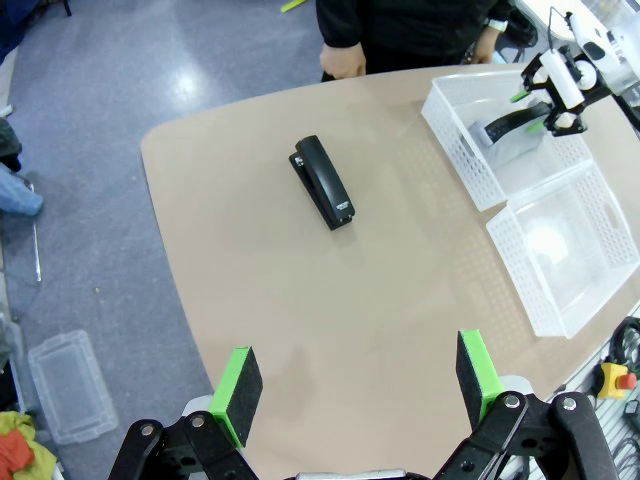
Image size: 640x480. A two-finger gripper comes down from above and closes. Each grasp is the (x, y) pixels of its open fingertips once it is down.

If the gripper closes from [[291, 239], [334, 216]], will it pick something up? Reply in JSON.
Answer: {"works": false, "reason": "finger_hits_object"}

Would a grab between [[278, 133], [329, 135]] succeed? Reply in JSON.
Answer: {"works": false, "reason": "misses"}

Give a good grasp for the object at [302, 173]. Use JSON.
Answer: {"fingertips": [[302, 197], [338, 169]]}

